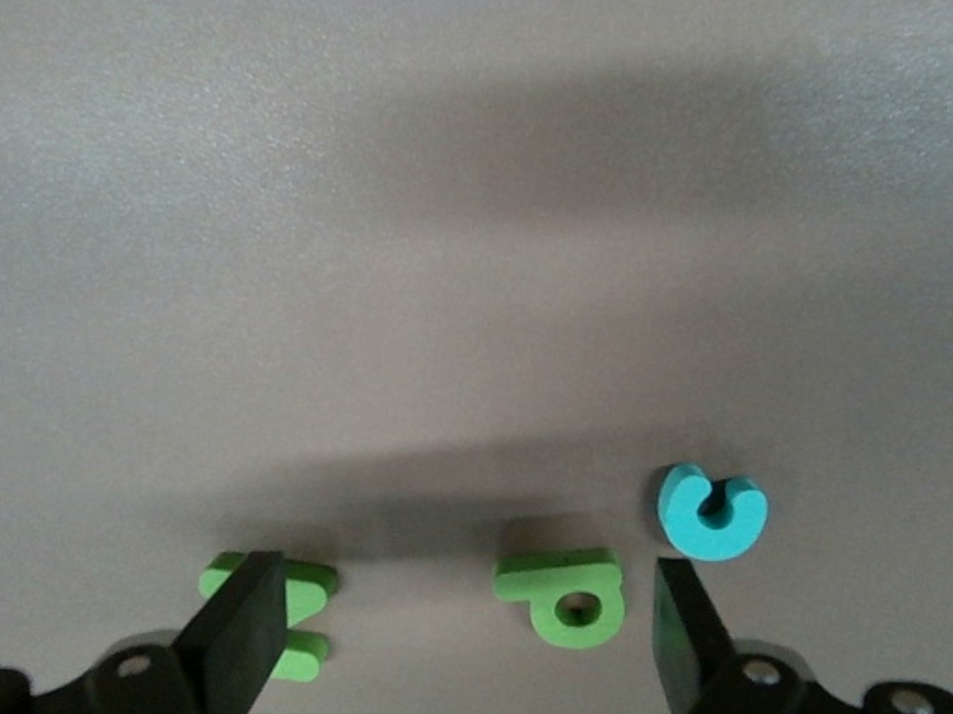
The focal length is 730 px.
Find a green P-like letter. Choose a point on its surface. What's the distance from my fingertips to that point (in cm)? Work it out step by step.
Where the fingertips would meet: at (469, 599), depth ≈ 16.4 cm
Green P-like letter: at (569, 588), depth ≈ 17.9 cm
Ahead = object depth - fingertip depth = 17.9 - 16.4 = 1.5 cm
Right of the fingertips ≈ 2.4 cm
Down from the fingertips ≈ 0.3 cm
Total distance = sqrt(ahead^2 + right^2 + down^2) = sqrt(1.5^2 + 2.4^2 + 0.3^2) = 2.8 cm
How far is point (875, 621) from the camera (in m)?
0.193
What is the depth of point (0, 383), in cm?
17.1
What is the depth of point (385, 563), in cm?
18.5
